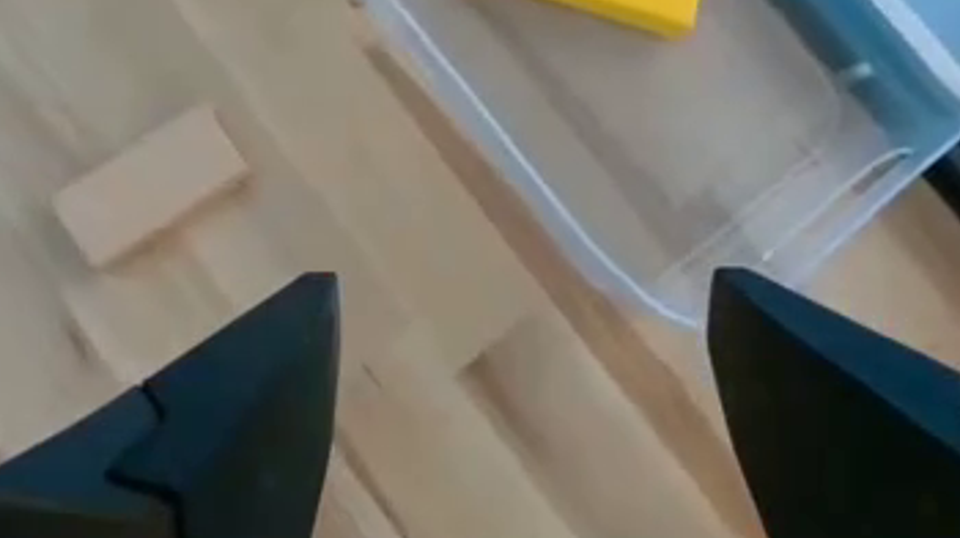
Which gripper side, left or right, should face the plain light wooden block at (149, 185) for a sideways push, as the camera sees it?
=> left
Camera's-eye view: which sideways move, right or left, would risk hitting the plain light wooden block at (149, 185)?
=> left
